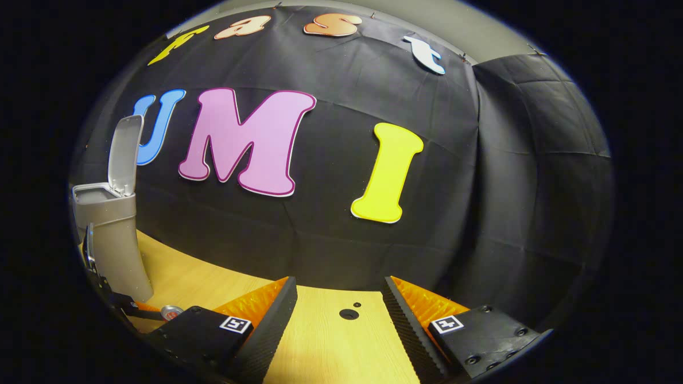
the surface at 361,229 depth (from camera) (cm): 50.7
true distance the surface at 226,193 to the surface at 229,270 (cm): 28.9
camera-to-surface at 263,179 distance (cm): 43.0
sensor-to-surface at 229,270 distance (cm): 45.7
the surface at 226,193 distance to camera (cm): 41.8
the surface at 313,217 z distance from camera (cm): 47.5
distance from camera to the surface at 217,313 (cm): 5.9
camera depth of the surface at 285,251 (cm): 47.9
